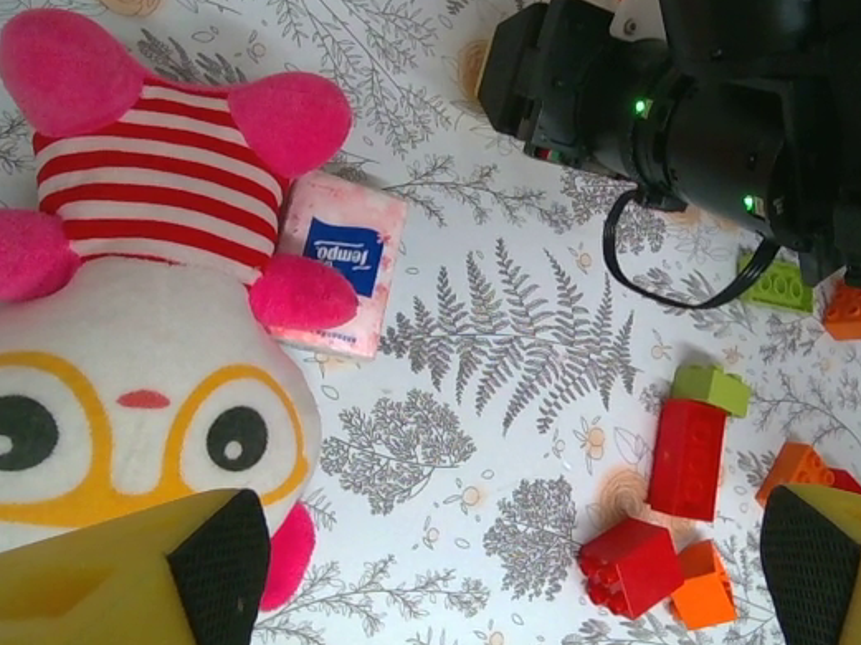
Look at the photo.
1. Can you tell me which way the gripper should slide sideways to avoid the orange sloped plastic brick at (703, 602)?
left
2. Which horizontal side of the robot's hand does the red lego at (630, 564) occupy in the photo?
right
